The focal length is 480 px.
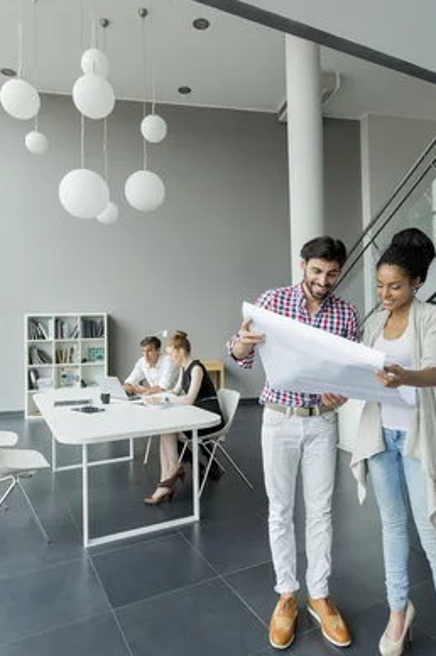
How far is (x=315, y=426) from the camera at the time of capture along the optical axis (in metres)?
2.05

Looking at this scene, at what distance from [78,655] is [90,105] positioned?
3.09 m

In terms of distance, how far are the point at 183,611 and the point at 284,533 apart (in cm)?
72

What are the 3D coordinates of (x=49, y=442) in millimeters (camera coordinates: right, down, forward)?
(-2093, 1413, 6157)

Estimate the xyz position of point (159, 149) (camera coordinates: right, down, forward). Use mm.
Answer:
(-989, -3057, 8143)

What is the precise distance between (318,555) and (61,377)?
6.39m

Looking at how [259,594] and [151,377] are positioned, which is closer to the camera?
[259,594]

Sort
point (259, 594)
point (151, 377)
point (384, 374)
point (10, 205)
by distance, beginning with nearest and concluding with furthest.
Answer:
point (384, 374) → point (259, 594) → point (151, 377) → point (10, 205)

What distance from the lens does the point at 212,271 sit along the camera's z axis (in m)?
8.40

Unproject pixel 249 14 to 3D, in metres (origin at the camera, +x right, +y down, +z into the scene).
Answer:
(0.16, -1.60, 2.38)

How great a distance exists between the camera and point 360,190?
348 inches

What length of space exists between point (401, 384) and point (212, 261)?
23.3 feet

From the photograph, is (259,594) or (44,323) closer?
(259,594)

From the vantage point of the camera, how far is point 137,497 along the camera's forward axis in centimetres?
399

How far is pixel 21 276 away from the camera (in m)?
7.72

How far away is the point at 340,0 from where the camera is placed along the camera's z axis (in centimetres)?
231

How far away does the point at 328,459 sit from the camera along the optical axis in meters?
2.08

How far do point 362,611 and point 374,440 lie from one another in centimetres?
107

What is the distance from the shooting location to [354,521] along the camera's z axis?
3.37 metres

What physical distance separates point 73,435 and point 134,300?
518 cm

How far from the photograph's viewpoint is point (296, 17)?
2.43 m

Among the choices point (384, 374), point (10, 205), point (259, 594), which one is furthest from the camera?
point (10, 205)

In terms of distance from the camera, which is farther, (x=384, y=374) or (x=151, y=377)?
(x=151, y=377)
